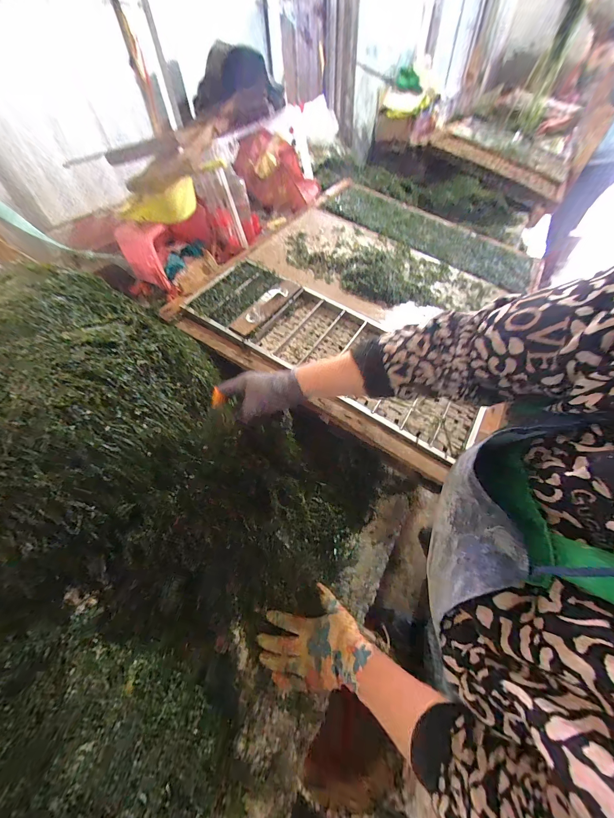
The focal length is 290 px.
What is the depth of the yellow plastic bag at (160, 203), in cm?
80.2
